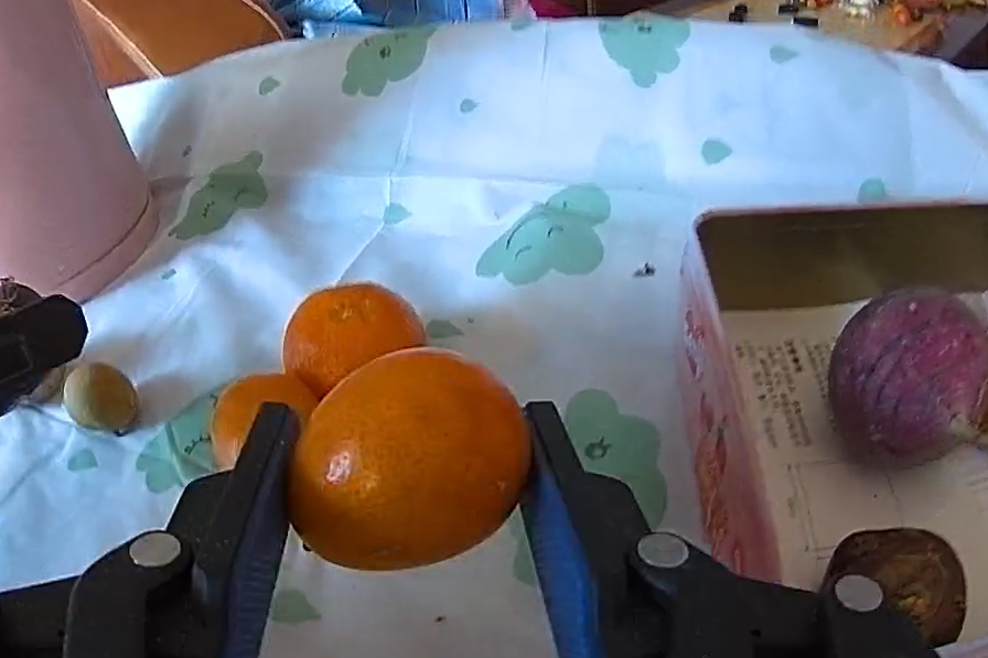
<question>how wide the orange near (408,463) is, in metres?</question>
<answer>0.037 m</answer>
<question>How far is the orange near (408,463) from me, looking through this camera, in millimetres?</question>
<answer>95 mm</answer>
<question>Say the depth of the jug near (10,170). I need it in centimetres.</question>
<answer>27.6 cm</answer>
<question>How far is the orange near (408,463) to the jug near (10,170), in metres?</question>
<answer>0.266 m</answer>
